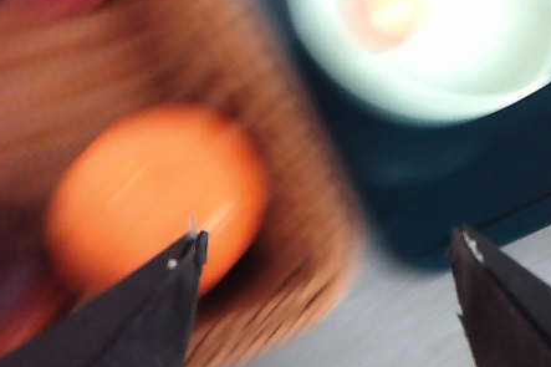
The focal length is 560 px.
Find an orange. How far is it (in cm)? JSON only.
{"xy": [173, 167], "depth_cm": 21.5}
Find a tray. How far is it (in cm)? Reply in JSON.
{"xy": [510, 172], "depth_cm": 30.9}
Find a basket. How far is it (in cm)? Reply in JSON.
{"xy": [21, 91], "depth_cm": 28.4}
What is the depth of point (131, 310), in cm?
9.1
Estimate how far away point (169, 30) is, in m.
0.30
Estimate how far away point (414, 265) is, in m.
0.28
